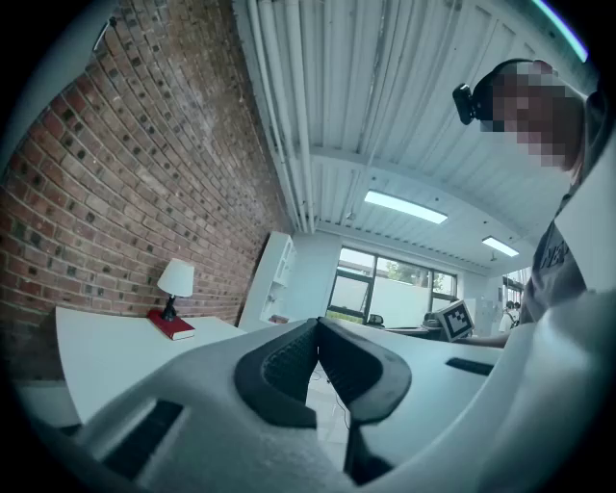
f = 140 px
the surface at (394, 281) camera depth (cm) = 324
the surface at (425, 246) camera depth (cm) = 304
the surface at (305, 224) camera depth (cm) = 291
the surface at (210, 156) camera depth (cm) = 78
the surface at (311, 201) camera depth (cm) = 216
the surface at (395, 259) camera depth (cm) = 342
